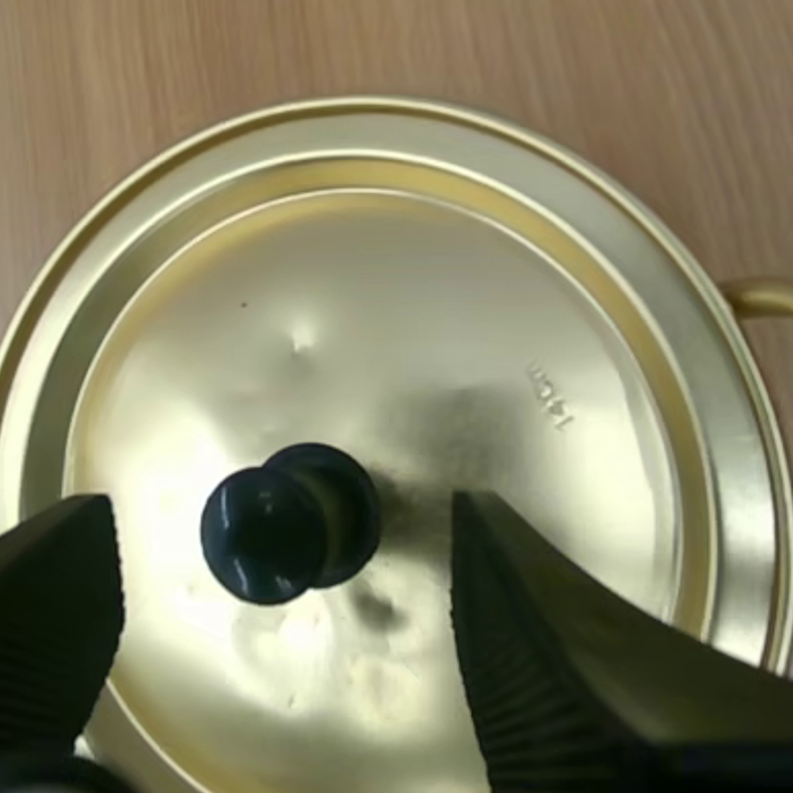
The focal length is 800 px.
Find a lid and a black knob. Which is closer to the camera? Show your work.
Lid: at (404, 283), depth ~ 16.3 cm
Black knob: at (289, 523), depth ~ 13.0 cm
Comparison: 13.0 < 16.3
Closer: black knob
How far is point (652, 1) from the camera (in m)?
0.22
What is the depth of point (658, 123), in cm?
22.0
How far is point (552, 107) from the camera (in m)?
0.23
